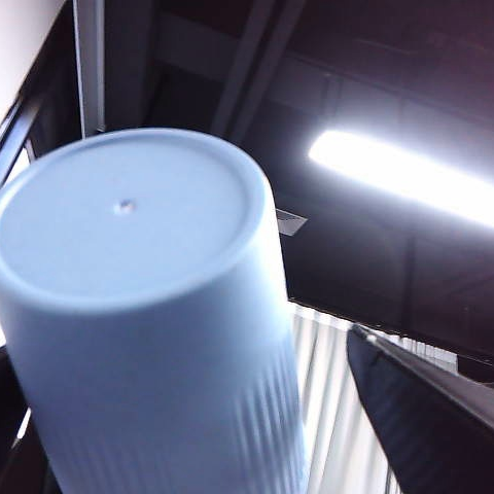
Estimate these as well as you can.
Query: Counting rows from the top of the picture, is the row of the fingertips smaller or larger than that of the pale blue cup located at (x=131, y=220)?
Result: larger
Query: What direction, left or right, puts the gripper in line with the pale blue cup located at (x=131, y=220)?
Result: left
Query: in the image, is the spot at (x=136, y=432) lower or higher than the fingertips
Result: lower
